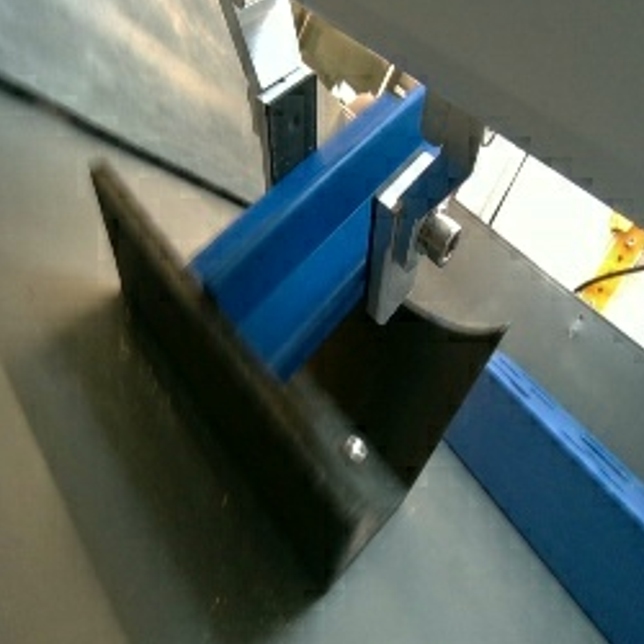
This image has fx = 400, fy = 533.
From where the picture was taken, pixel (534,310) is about 0.550 metres away.
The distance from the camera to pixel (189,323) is 0.111 metres.
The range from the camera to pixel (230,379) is 0.104 metres.
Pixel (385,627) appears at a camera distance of 0.123 metres.
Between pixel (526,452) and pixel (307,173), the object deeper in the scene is pixel (526,452).
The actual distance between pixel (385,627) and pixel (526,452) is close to 0.168 metres.
